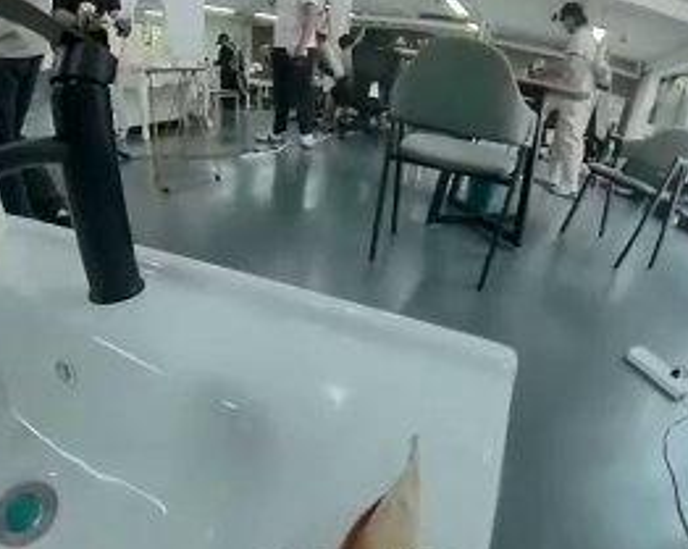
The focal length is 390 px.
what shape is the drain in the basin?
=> the drain is round.
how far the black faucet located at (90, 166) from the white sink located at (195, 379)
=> 0.5 feet
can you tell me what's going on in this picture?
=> a white sink with a black faucet is in the foreground, with chairs, tables and several people standing around a big room behind it.
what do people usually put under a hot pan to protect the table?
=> a trivet
